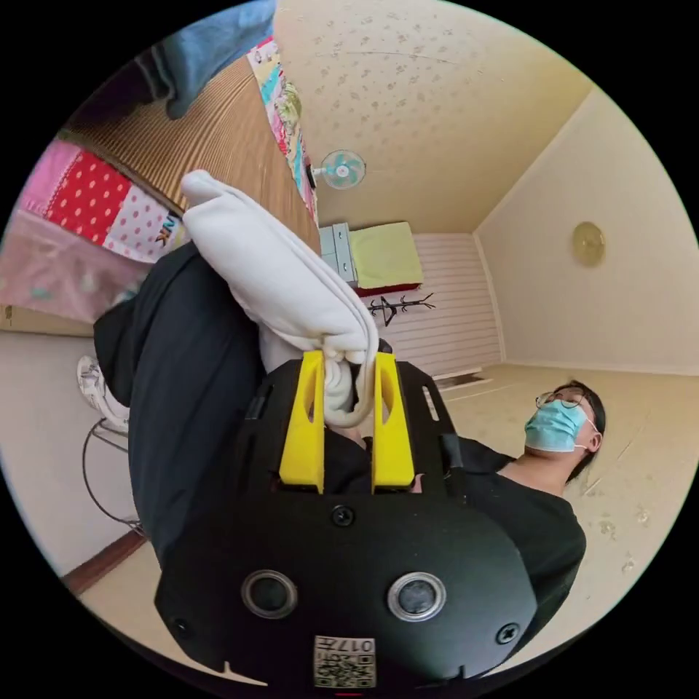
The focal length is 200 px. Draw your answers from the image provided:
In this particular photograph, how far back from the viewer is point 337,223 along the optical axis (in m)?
2.827

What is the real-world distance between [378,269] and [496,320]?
7.927 feet

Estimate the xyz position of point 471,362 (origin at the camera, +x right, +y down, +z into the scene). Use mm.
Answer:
(2118, 102, 3349)

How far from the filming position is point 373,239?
2.937 meters

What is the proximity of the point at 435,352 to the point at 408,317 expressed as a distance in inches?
29.67

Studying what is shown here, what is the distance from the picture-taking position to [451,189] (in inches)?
83.43

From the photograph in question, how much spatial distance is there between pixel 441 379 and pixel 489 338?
5.404 feet

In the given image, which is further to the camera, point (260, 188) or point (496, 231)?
point (496, 231)

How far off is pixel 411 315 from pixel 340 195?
2.163 metres

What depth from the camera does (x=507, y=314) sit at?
117.14 inches

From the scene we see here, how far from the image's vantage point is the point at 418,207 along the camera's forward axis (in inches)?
100.53

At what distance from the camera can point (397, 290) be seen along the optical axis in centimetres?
323.9

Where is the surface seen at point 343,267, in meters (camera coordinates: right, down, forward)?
(-0.153, -1.320, 2.866)

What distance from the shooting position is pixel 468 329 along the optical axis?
333.6 cm

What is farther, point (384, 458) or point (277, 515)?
point (384, 458)

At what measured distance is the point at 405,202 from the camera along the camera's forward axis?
8.064 feet

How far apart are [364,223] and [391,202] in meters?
0.608

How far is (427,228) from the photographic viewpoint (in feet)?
10.244

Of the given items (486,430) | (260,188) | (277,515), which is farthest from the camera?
(486,430)

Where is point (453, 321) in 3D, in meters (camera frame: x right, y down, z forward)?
(1.765, -0.630, 3.342)

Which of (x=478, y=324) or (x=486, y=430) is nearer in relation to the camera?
(x=486, y=430)

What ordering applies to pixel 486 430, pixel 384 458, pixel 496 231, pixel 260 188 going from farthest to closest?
pixel 496 231 → pixel 486 430 → pixel 260 188 → pixel 384 458

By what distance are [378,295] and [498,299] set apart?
2.229 meters
